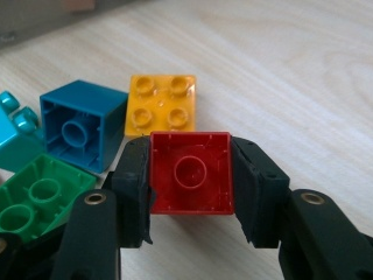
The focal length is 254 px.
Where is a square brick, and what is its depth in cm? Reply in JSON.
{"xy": [189, 173], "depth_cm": 9.4}
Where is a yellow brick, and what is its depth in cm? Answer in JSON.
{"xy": [163, 105], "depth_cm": 11.6}
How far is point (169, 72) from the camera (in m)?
0.145
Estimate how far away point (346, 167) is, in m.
0.121
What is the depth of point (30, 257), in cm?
6.0
